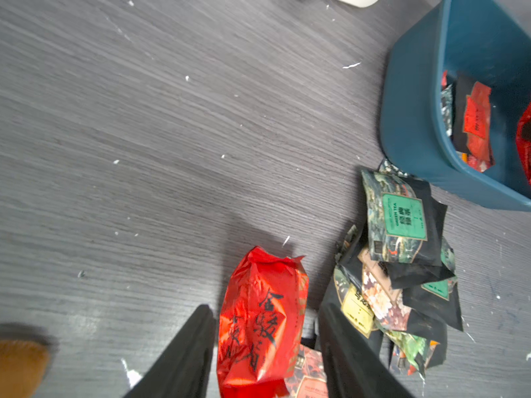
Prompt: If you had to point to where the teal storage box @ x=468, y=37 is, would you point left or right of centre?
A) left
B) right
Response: B

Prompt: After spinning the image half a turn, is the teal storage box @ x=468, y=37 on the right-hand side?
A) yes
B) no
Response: B

